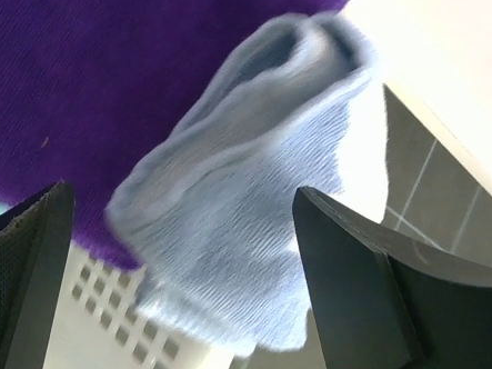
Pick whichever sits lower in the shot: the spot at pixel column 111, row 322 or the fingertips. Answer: the spot at pixel column 111, row 322
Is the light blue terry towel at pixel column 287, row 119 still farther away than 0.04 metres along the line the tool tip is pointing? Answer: no
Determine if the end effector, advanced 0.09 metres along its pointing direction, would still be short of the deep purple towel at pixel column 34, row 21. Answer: no
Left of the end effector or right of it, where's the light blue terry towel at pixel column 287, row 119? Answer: right
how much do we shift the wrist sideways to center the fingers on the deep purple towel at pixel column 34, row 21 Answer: 0.053 metres left
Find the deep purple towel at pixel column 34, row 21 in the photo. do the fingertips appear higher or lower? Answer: lower
